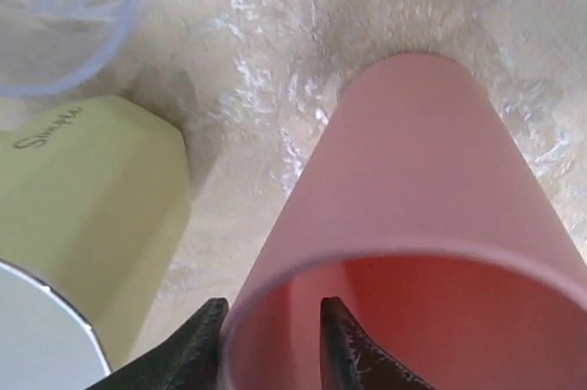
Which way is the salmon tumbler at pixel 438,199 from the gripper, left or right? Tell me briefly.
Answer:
Horizontally, the salmon tumbler at pixel 438,199 is offset from the gripper to the right.
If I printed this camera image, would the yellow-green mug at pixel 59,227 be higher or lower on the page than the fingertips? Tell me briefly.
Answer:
The yellow-green mug at pixel 59,227 is higher in the camera image.
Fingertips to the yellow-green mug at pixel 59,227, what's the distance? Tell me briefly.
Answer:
The yellow-green mug at pixel 59,227 sits 6.5cm from the gripper's fingertips.
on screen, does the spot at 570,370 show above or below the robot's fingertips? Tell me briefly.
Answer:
The spot at 570,370 appears below the robot's fingertips in the picture.
